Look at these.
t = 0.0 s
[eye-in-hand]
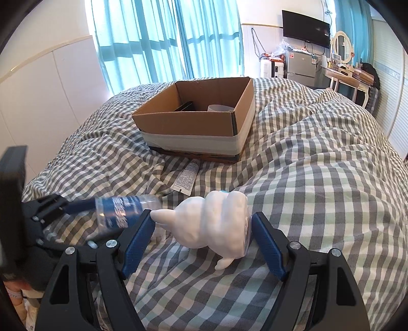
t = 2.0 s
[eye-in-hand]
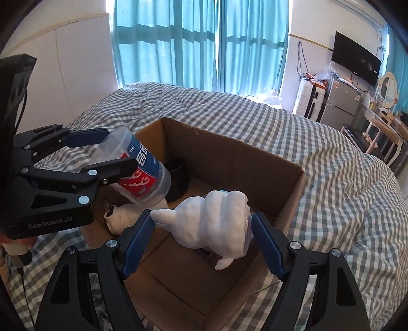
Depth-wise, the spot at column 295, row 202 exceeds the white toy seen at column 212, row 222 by 1 in.
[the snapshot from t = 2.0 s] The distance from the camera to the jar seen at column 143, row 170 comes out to 6 in.
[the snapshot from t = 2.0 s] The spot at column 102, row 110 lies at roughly 15 in from the camera.
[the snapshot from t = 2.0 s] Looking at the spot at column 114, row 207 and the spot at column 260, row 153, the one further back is the spot at column 114, row 207.
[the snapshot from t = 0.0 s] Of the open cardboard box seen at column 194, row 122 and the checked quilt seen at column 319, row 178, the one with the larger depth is the open cardboard box.
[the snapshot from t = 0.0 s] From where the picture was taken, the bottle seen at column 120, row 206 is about 6 in away.
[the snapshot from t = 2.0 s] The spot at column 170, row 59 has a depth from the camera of 44 in.
